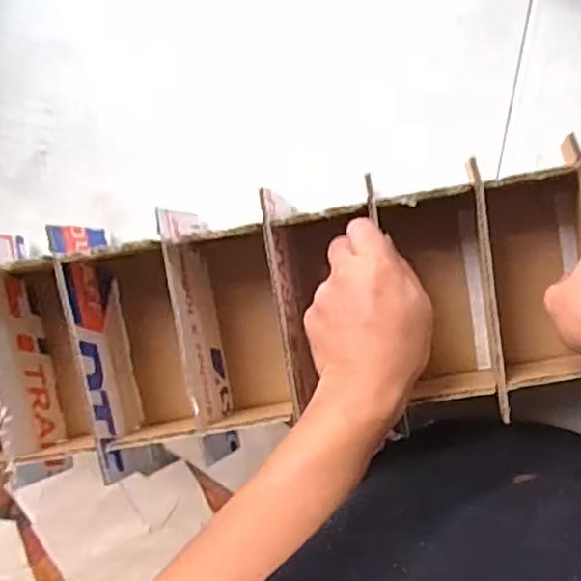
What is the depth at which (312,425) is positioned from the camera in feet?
1.274

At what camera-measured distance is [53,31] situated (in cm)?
61.4

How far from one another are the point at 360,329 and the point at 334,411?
5.6 centimetres

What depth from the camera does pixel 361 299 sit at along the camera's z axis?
40.9 centimetres

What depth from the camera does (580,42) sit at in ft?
1.624

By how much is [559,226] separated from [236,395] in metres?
0.307

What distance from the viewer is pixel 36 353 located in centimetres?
58.1

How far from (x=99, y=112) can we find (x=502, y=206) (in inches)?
13.94

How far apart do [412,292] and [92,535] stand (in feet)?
4.263

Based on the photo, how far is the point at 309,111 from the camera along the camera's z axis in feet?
1.895

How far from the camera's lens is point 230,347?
556 millimetres

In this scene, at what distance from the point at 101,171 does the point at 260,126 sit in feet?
0.460

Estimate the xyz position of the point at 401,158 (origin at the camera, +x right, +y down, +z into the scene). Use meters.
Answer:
(0.099, -0.112, 0.544)

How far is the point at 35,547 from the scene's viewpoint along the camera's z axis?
4.978 ft

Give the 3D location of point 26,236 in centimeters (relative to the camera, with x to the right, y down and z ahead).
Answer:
(-21.3, -4.1, 60.2)

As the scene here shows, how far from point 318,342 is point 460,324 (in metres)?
0.136

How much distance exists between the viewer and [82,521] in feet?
4.877

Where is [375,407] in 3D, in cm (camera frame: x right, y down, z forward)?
(5.5, 7.4, 38.3)
